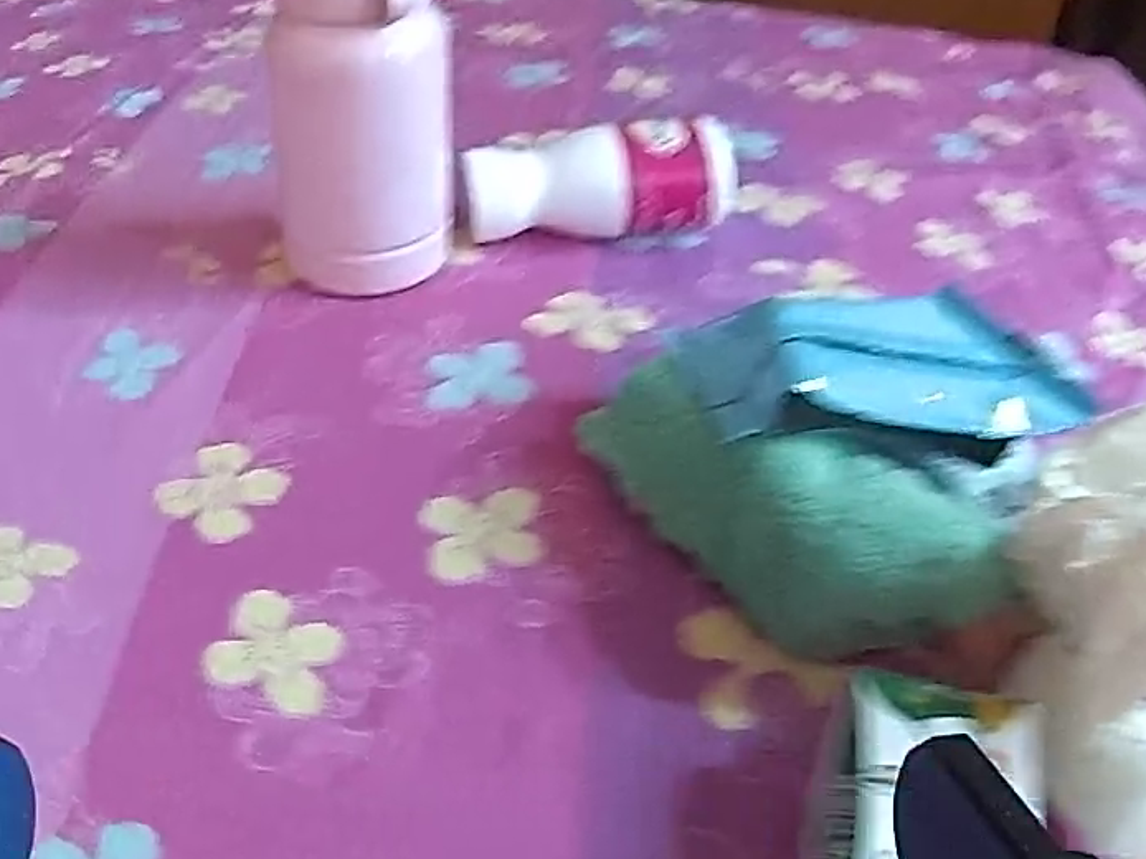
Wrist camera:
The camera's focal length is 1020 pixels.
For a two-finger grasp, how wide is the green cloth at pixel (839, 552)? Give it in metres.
About 0.055 metres.
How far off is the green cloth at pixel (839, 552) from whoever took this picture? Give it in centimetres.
It's about 23.6 centimetres away.
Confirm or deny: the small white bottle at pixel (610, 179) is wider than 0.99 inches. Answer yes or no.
Yes
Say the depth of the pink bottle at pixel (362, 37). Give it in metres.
0.322 metres or so.
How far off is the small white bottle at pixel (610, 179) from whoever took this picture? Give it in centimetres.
I'd say 39.5 centimetres.
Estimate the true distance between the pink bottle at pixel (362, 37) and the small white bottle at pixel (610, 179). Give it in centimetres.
12.2 centimetres
